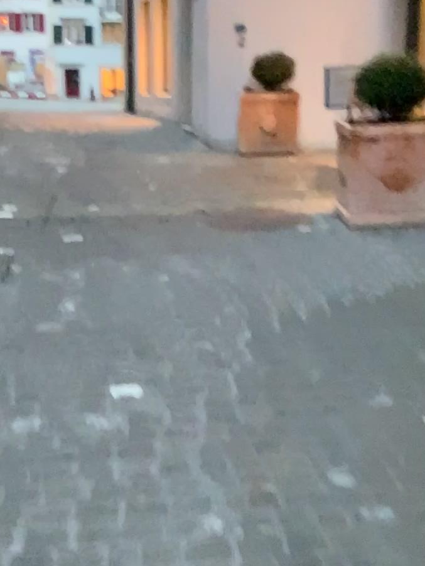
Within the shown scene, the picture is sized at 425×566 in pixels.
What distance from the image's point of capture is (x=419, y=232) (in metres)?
4.91

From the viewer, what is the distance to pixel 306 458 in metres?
2.69

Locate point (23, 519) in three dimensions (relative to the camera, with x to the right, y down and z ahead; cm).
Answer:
(-46, 57, 240)

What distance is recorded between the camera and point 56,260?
181 inches

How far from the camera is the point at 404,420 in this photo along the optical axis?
2.90 m

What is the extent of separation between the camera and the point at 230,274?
431 centimetres

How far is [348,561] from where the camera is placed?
2186mm

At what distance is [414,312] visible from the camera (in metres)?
3.80

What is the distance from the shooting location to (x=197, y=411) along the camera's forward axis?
300cm

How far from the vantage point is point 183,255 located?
4.61 metres
